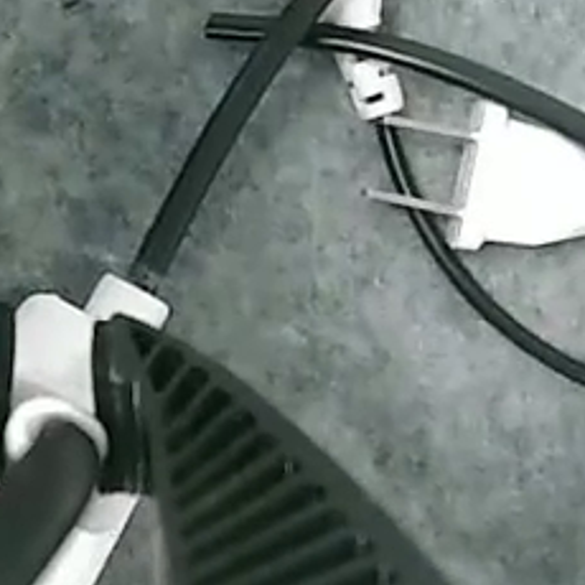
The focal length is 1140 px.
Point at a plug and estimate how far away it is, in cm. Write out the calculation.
Position in the image: (530, 189)
Opposite edges: (517, 245), (567, 140)
Apparent size = sqrt((567 - 517)^2 + (245 - 140)^2) = 116 px
Actual size ≈ 2.0 cm
Distance from the camera = focal length * actual size / apparent size = 1140 * 2.0 / 116 = 19.7 cm
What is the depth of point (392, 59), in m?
0.193
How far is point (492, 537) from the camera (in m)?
0.184
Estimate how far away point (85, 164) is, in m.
0.195
